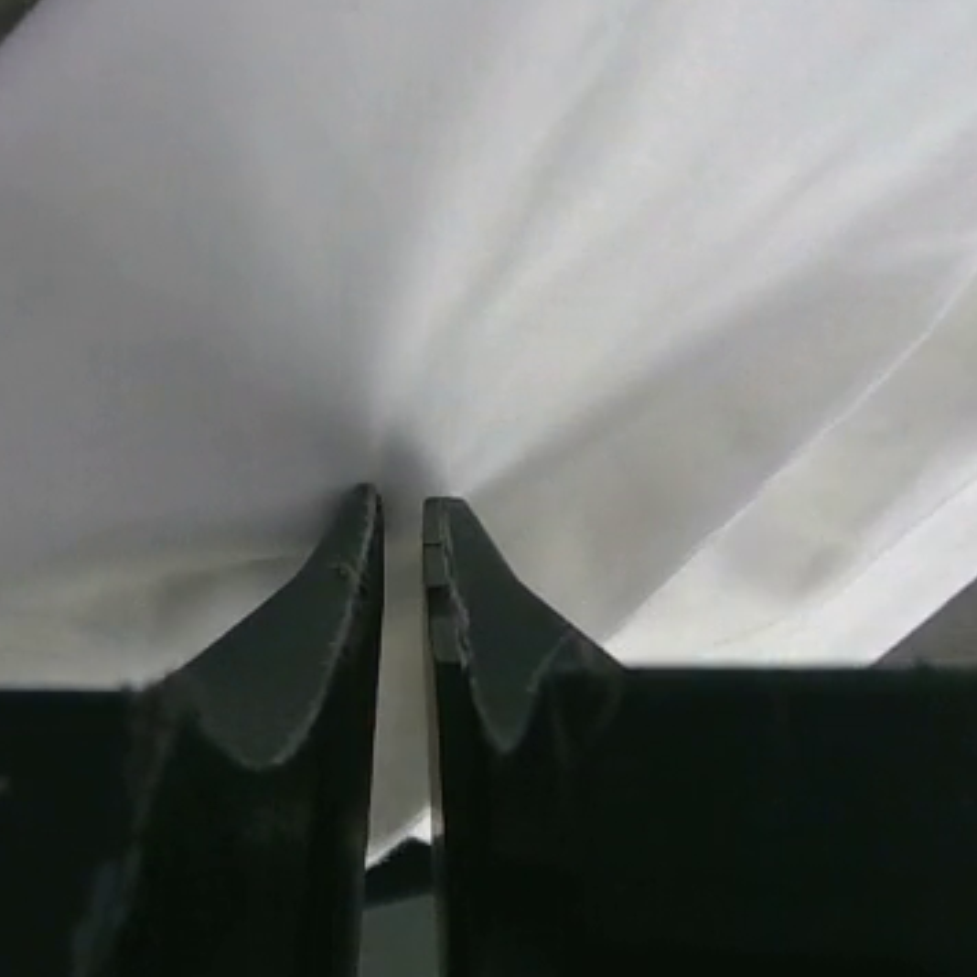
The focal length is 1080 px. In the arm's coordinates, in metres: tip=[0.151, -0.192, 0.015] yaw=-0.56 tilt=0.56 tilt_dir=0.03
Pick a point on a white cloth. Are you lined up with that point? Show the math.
White cloth: at (706, 149)
Where the gripper would land: (396, 509)
Gap right in the picture ≈ 0.044 m
Gap up in the picture ≈ 0.046 m
Picture right, in the arm's axes = (cos(yaw), sin(yaw)) = (cos(-0.56), sin(-0.56)) = (0.847, -0.531)
Picture up, in the arm's axes = (-sin(yaw), cos(yaw)) = (0.531, 0.847)
Move = gap right · picture right + gap up · picture up = 0.044 · (0.847, -0.531) + 0.046 · (0.531, 0.847) = (0.062, 0.016) m
Goal = tip + move = (0.151, -0.192) + (0.062, 0.016) = (0.213, -0.176) m
Distance to move = √(0.062² + 0.016²) = 0.064 m
Lined up (within 0.02 m)? 0.064 ≥ 0.02, so no
